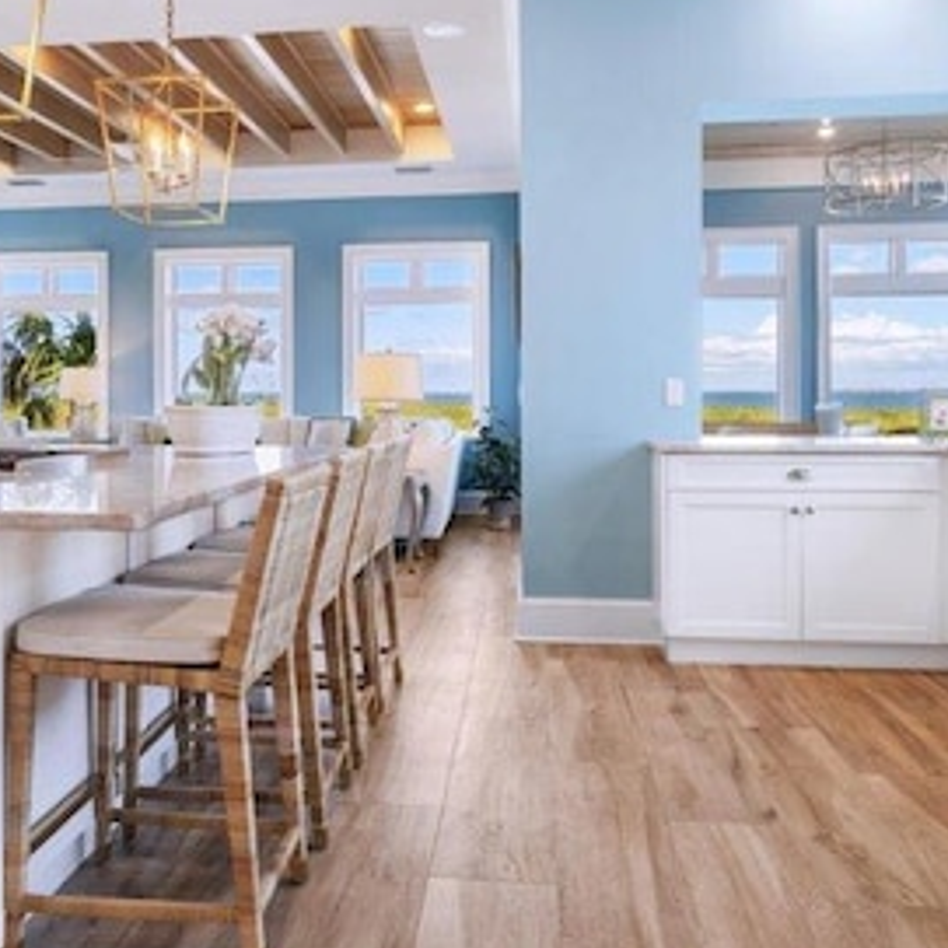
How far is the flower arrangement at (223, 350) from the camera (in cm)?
328.1
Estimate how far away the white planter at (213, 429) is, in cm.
319.8
